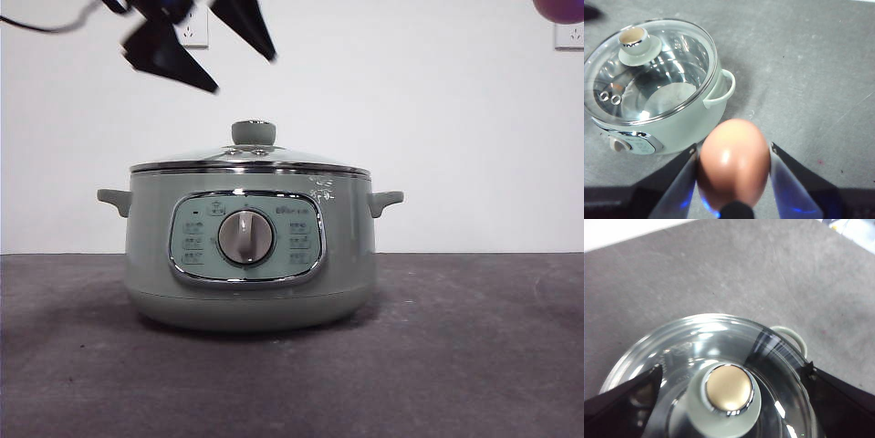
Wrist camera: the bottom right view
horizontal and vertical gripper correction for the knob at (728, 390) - left 4 mm and down 44 mm
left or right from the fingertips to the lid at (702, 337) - left
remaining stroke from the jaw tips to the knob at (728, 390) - 38 mm
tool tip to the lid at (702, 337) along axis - 162 mm
